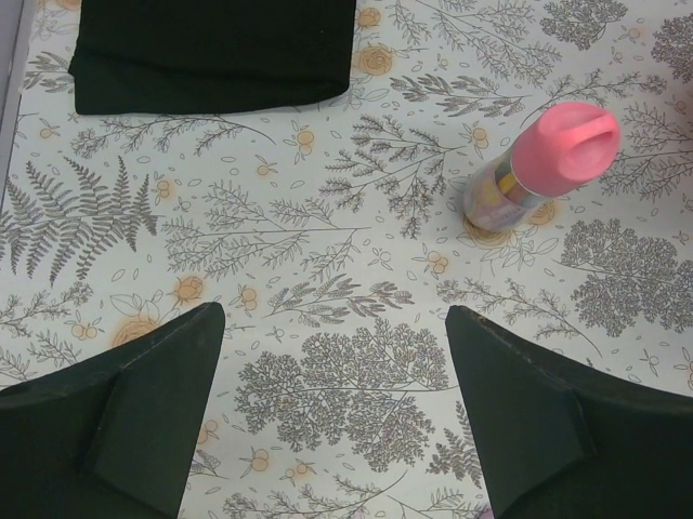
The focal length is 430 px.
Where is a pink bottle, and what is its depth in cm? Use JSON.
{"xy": [569, 146], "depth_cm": 19.9}
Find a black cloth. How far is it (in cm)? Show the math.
Position in the image: (149, 56)
Edge pixels: (74, 57), (350, 57)
Size in pixels = 350 − 74 = 276 px
Physical size ≈ 21.8 cm
Distance = focal length × physical size / size in pixels = 430 × 21.8 / 276 = 34.0 cm
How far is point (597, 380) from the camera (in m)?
0.083
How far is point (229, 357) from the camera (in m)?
0.311
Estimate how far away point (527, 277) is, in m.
0.322
